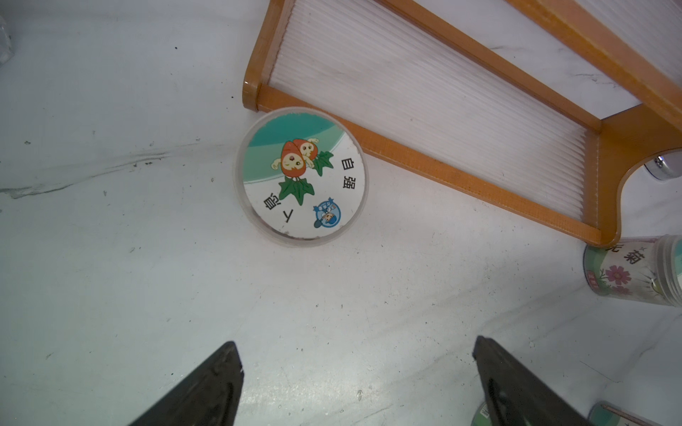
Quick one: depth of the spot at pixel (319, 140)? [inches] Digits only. 6.0
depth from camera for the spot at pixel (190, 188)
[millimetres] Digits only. 197
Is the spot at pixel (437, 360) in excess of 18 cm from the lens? yes
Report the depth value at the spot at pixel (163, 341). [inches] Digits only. 7.1
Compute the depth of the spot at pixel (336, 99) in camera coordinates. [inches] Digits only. 9.8
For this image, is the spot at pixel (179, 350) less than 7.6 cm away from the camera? no
